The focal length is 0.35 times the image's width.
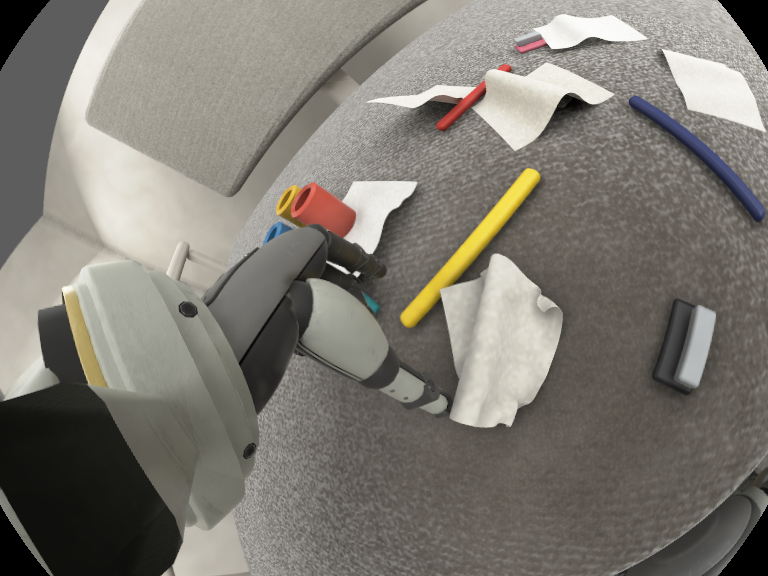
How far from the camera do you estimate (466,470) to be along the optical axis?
0.418 feet

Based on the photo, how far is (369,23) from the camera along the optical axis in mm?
663

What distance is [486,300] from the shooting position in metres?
0.127

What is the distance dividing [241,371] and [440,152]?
26.1cm

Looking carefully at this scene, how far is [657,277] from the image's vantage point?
90mm

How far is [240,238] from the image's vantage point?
66.8cm

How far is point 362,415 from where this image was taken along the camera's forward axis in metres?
0.193

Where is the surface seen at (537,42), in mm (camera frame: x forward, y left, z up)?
(189, -192, 307)

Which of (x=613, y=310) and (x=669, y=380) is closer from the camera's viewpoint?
(x=669, y=380)

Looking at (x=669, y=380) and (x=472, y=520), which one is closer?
(x=669, y=380)

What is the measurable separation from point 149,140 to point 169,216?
1.054m

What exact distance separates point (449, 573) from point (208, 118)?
1.295 meters

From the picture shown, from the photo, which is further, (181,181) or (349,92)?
(181,181)

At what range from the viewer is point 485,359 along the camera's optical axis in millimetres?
115

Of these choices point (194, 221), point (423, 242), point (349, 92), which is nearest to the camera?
point (423, 242)

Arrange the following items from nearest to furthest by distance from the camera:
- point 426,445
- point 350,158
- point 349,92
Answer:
point 426,445 < point 350,158 < point 349,92

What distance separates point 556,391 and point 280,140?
6.160 feet

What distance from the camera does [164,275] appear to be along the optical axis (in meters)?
0.043

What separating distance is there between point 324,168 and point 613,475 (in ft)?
1.674

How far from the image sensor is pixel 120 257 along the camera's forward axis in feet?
4.746

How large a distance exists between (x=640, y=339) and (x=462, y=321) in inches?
4.33

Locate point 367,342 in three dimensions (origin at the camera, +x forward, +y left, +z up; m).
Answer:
(0.084, 0.005, -0.018)

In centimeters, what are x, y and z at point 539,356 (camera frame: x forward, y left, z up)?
(12.6, -8.5, -3.8)
